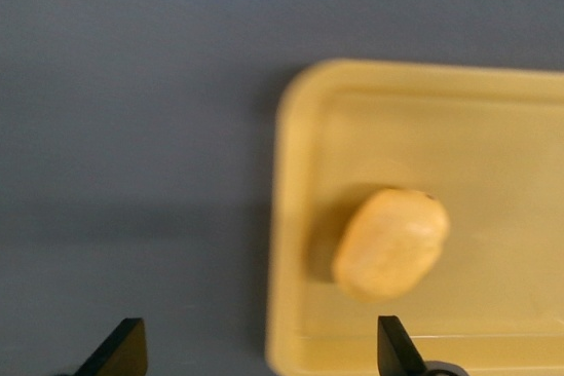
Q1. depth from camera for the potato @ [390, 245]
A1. approximately 260 millimetres

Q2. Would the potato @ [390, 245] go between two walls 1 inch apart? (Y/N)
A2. N

